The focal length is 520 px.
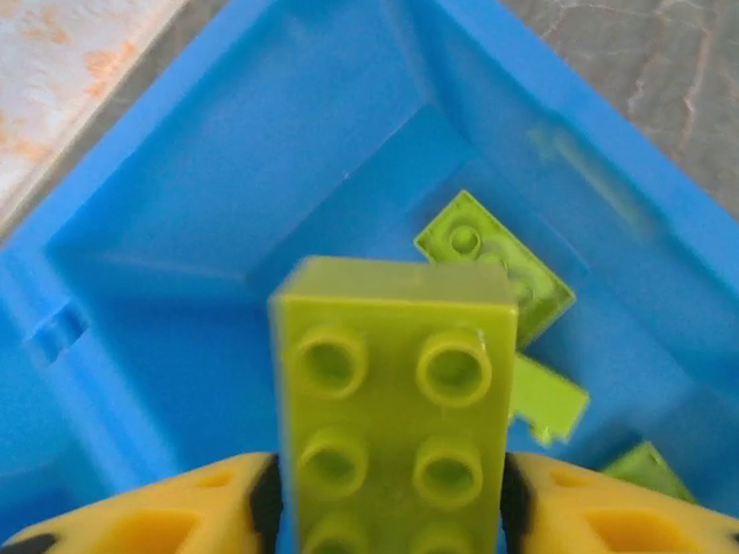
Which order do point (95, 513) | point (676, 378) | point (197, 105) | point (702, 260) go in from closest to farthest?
point (95, 513) < point (702, 260) < point (197, 105) < point (676, 378)

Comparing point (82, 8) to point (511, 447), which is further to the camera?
point (82, 8)

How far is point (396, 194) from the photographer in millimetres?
243

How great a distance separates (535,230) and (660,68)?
0.088 metres

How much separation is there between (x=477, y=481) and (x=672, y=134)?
200mm

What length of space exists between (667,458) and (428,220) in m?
0.139

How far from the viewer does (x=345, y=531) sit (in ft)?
0.265

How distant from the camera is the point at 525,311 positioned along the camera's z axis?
212mm

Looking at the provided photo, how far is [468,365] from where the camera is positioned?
7.4 centimetres

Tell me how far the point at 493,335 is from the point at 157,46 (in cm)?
32.8

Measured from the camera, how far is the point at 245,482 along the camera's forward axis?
78mm

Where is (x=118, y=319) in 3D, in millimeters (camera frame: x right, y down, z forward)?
(-78, 13, 165)

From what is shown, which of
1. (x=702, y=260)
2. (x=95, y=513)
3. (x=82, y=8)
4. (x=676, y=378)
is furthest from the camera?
(x=82, y=8)

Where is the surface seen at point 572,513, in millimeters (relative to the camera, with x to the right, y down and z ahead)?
(27, 31, 67)

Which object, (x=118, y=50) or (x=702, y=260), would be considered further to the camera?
(x=118, y=50)

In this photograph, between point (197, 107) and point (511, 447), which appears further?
point (511, 447)

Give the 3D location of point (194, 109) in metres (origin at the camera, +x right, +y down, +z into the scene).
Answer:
(-0.052, -0.050, 0.158)

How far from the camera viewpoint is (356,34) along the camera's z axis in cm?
17.5

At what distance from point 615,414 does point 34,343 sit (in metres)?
0.211

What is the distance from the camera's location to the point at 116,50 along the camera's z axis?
32.1 centimetres

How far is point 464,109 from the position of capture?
19.9cm

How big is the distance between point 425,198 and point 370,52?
0.073 m

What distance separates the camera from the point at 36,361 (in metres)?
0.160
